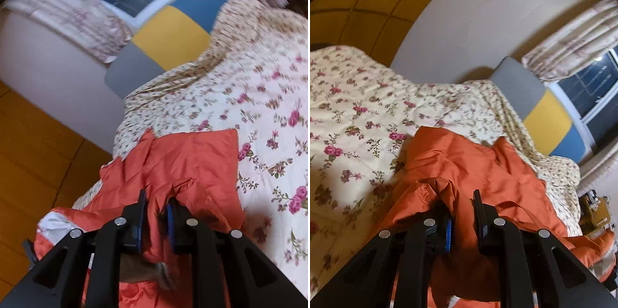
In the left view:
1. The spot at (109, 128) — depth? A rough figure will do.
~164 cm.
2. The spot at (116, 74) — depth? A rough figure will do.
~91 cm.
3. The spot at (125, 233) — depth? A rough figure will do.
~7 cm.
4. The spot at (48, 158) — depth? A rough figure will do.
~126 cm.
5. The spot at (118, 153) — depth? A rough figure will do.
~72 cm.
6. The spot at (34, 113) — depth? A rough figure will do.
~131 cm.
